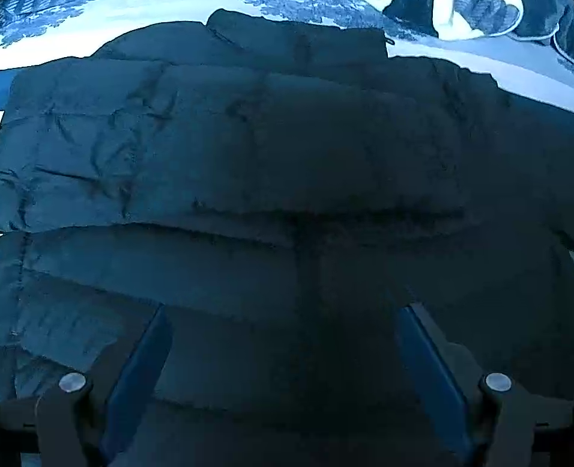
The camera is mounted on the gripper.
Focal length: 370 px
The real-world distance between the surface at x=123, y=133 and the surface at x=561, y=335 is approximately 38.6 cm.
The estimated distance from the surface at x=202, y=422 to the surface at x=102, y=293 is 10.6 cm.
Looking through the camera, the surface at x=102, y=293 is about 22.4 cm away.
The camera is separated from the surface at x=123, y=133 by 26.0 cm.
Comparing the surface at x=194, y=14 with the surface at x=202, y=422, the nearer to the camera is the surface at x=202, y=422.
